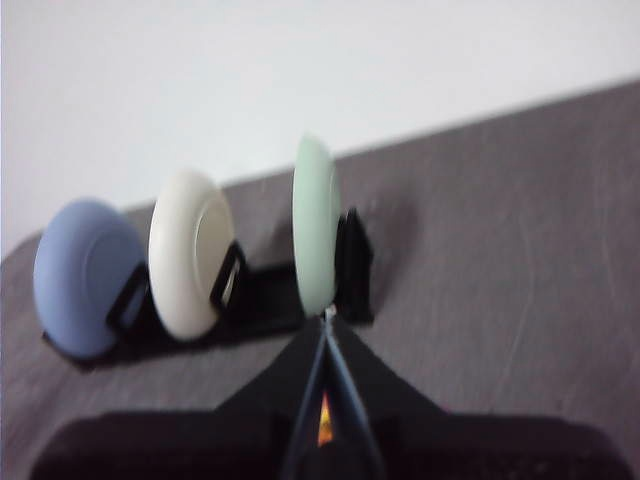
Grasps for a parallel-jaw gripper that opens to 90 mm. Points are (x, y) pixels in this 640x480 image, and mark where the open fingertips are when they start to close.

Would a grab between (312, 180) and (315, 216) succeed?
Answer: No

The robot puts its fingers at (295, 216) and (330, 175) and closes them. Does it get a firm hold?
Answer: No

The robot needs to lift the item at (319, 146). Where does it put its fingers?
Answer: [[287, 195], [342, 193]]

